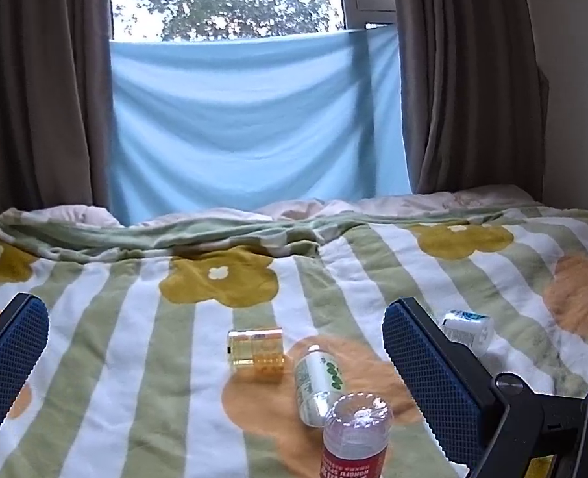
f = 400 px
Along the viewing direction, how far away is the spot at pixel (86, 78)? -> 91.2 cm
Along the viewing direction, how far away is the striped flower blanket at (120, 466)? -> 37.6 cm
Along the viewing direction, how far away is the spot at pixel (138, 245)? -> 87.3 cm
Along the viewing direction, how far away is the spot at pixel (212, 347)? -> 61.2 cm
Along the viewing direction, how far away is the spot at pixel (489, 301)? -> 67.4 cm
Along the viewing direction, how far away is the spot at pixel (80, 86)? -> 91.1 cm
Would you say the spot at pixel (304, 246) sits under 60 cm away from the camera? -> no
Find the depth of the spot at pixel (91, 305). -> 66.9 cm
